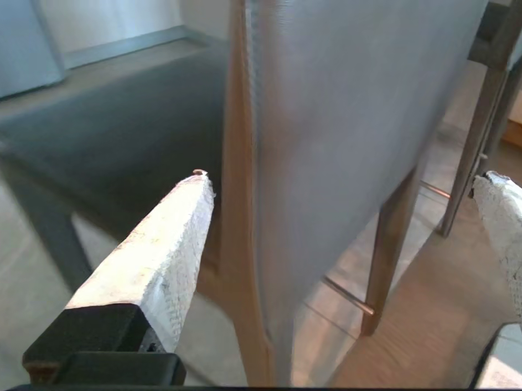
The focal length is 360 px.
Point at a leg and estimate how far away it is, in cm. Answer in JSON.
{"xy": [397, 209], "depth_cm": 55.7}
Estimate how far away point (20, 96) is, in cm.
150.9
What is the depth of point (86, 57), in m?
1.73
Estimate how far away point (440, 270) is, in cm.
106.0
